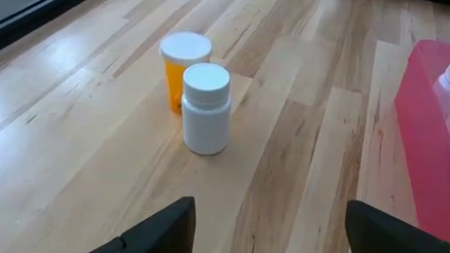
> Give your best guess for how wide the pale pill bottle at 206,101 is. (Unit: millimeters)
38 mm
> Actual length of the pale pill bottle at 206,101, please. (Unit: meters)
0.076 m
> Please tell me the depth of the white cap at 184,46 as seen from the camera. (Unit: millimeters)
273 mm
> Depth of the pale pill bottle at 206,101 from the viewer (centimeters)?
23.9 cm
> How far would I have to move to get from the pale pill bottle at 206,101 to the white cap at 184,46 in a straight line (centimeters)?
6.9 cm
